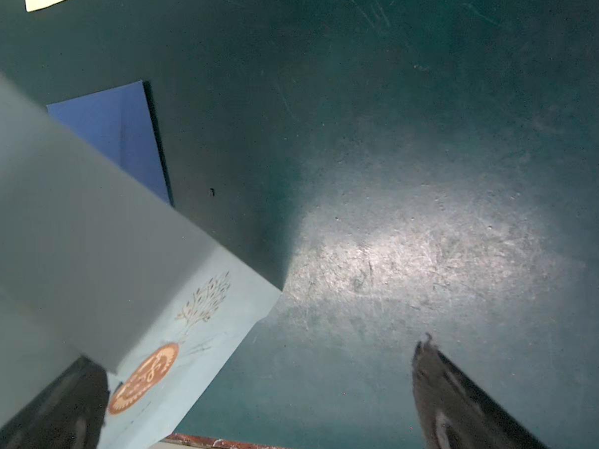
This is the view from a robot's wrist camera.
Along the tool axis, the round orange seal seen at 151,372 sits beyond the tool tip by 20 millimetres.
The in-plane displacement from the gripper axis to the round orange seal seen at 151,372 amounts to 39 millimetres to the left and 29 millimetres down.
